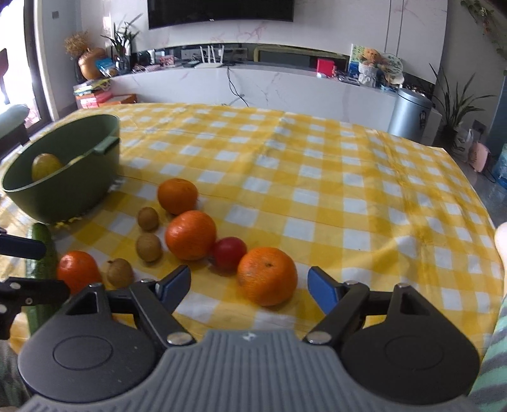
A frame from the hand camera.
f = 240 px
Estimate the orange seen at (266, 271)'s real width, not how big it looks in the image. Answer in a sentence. The orange seen at (266, 271) has a width of 4.5 cm.
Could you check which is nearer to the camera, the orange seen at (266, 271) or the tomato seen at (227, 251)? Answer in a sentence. Of the orange seen at (266, 271) and the tomato seen at (227, 251), nearest the camera position is the orange.
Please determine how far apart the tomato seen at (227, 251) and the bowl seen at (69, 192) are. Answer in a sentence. The tomato seen at (227, 251) and the bowl seen at (69, 192) are 18.4 cm apart.
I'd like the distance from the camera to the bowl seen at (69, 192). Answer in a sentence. Looking through the camera, the bowl seen at (69, 192) is about 20.1 cm away.
